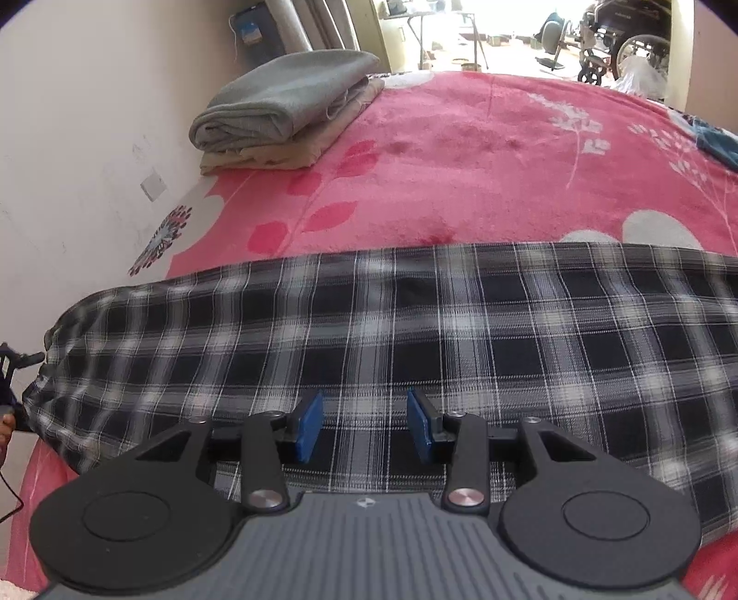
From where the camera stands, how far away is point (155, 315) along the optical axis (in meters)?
0.284

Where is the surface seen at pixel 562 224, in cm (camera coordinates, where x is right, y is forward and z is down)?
(16.6, 25.8, -8.2)

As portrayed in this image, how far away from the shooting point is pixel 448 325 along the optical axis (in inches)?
8.59

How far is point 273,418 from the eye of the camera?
0.090 metres

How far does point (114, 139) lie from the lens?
765 mm

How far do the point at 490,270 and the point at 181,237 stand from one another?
36.9 centimetres

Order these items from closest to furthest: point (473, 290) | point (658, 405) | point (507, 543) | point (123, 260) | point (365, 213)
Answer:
point (507, 543) < point (658, 405) < point (473, 290) < point (365, 213) < point (123, 260)

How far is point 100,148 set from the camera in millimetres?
733

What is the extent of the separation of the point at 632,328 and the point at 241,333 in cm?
28.8

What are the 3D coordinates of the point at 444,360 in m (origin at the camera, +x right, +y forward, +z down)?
(0.044, 0.204, 0.026)

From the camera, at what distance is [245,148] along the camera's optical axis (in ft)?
1.271

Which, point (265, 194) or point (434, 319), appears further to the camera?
point (265, 194)

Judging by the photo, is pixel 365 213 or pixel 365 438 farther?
pixel 365 213

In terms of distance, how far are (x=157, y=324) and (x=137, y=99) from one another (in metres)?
1.087

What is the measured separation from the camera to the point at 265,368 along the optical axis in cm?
23.3

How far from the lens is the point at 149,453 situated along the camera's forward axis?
65mm

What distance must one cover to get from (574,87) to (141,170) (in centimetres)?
124.8

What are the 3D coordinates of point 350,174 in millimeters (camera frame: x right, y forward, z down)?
(-26, 372, -167)

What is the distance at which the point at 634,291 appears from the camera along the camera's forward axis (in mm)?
198

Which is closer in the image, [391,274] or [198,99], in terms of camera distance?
[391,274]

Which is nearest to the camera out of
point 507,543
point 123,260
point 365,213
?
point 507,543

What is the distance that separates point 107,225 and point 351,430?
3.718 ft

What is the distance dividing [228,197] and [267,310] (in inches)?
9.24
